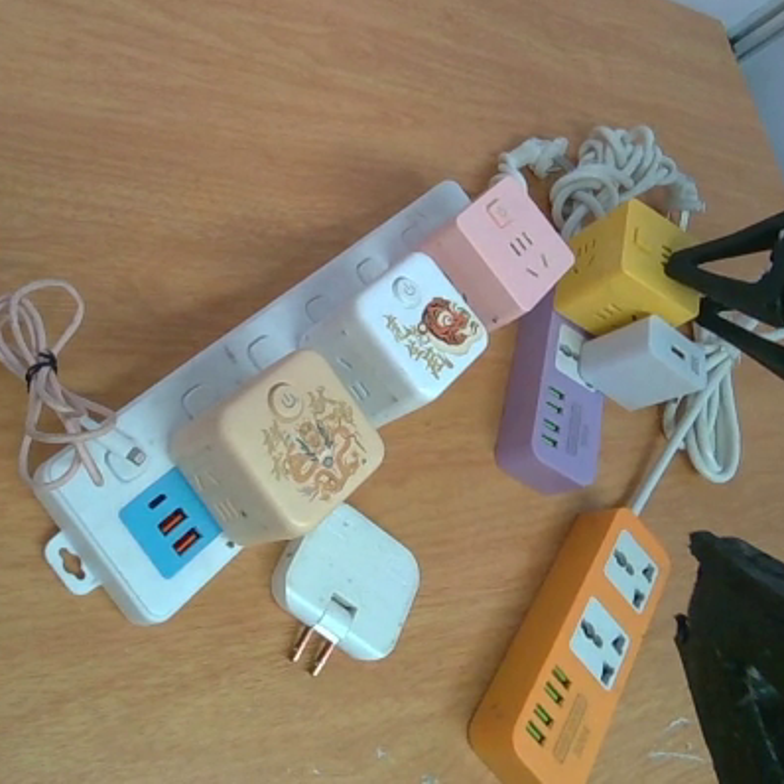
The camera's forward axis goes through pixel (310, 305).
### Work out the vector from the gripper's fingertips to the white plug, giving x, y, z in inches along the camera axes x right, y down, z forward.
(0.7, 3.8, 10.3)

